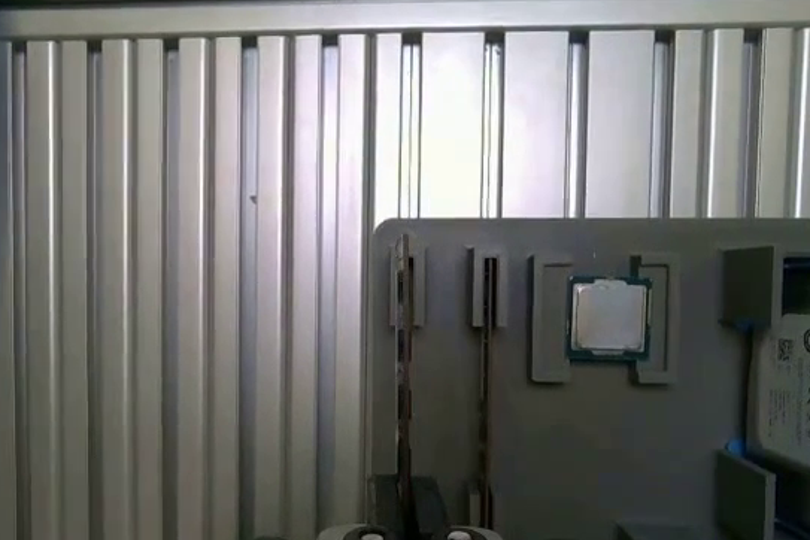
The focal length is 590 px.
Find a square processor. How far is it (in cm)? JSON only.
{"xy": [609, 309], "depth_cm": 26.0}
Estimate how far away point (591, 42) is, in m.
0.274
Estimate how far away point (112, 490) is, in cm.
30.0
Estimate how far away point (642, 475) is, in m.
0.274
